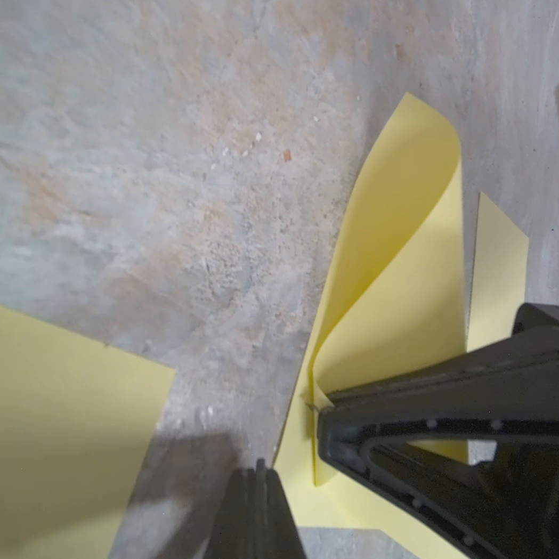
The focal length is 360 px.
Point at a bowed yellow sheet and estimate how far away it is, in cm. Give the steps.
Pixel: (388, 326)
Opposite edges: (309, 341), (465, 337)
Apparent size = √((465 − 309)² + (341 − 337)²) = 156 px
Real size ≈ 5.2 cm
Distance from the camera = focal length × real size / apparent size = 360 × 5.2 / 156 = 12.0 cm
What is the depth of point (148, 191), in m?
0.073
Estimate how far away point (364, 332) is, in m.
0.119
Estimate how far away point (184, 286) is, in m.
0.079
